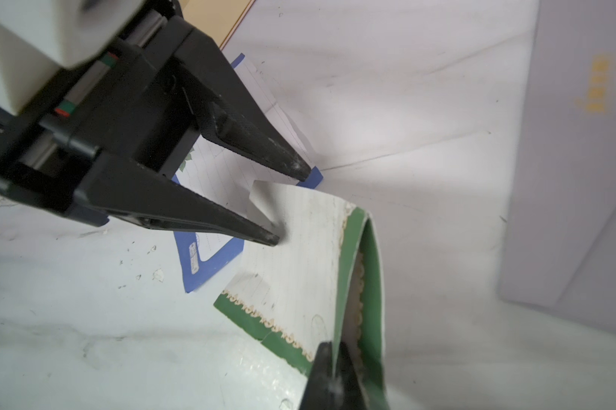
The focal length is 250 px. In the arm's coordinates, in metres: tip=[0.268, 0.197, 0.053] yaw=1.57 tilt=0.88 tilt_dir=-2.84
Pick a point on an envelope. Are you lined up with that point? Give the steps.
Envelope: pixel (600, 261)
Going straight down, the gripper lands at: (359, 348)
Offset right in the picture ≈ 0.108 m
Offset up in the picture ≈ 0.035 m
Picture right, in the arm's axes = (cos(yaw), sin(yaw)) = (cos(1.57), sin(1.57)) = (0.001, 1.000)
Picture up, in the arm's axes = (-sin(yaw), cos(yaw)) = (-1.000, 0.001)
Move = offset right * picture right + offset up * picture up = 0.108 * (0.001, 1.000) + 0.035 * (-1.000, 0.001) = (-0.035, 0.108) m
New position = tip + move = (0.268, 0.197) + (-0.035, 0.108) = (0.233, 0.305) m
Distance to move = sqrt((-0.035)^2 + 0.108^2) = 0.114 m
Lined up (within 0.02 m)? 0.114 >= 0.02, so no
